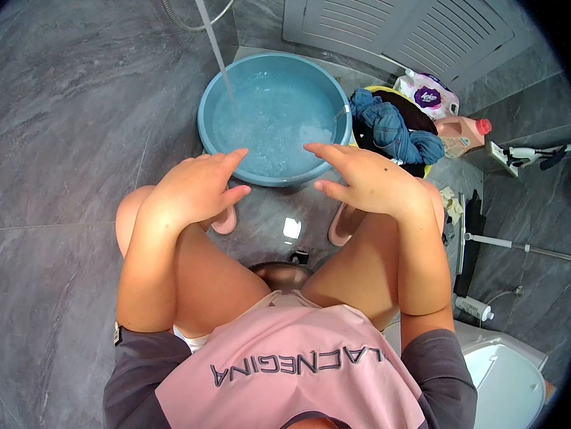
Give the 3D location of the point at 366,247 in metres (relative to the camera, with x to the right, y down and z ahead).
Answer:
(0.139, 0.055, 0.358)

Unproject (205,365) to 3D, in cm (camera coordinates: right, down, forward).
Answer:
(-8.6, 17.1, 19.4)

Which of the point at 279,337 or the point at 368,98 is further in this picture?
the point at 368,98

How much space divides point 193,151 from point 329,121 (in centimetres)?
47.2

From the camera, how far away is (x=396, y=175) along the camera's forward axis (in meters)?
0.224

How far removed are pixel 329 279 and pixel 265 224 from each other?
0.380 m

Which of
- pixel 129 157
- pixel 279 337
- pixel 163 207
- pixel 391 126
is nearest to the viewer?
pixel 163 207

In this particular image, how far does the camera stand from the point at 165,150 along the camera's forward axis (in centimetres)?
46.4

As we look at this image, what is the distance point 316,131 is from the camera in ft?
2.312

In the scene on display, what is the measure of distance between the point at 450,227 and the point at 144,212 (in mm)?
1086

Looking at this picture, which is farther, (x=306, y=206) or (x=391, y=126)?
(x=306, y=206)

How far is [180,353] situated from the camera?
0.722 ft

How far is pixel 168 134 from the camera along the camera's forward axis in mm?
460

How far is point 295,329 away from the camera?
271 millimetres

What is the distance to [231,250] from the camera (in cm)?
74.6

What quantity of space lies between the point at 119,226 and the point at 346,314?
392 millimetres

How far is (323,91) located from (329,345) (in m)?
0.780

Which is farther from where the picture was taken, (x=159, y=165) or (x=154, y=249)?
(x=159, y=165)

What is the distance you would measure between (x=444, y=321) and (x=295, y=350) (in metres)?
0.233

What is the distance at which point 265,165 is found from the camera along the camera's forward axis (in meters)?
0.668

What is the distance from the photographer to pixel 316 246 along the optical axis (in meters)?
0.764

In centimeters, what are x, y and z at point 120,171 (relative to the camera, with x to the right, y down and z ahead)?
(-29.5, -8.3, 31.2)

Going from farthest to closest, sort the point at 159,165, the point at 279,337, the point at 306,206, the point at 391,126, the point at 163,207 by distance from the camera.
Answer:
the point at 306,206 → the point at 391,126 → the point at 159,165 → the point at 279,337 → the point at 163,207
